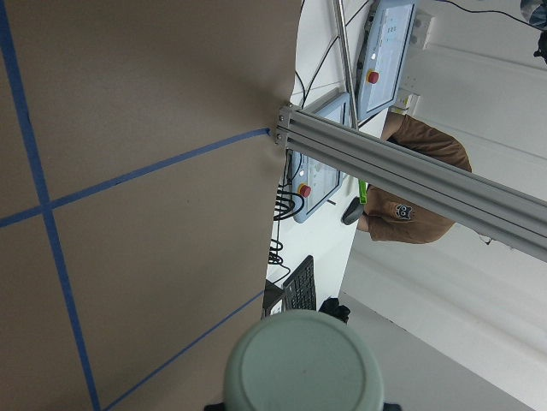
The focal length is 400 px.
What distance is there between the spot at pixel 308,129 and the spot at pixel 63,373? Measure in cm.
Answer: 48.9
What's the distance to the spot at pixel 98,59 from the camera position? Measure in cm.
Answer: 38.6
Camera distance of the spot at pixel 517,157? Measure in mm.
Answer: 2230
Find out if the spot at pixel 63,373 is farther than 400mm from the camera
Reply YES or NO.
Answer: YES.
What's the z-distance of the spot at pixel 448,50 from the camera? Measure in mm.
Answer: 2262
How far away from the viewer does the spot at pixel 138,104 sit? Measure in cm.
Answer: 44.0
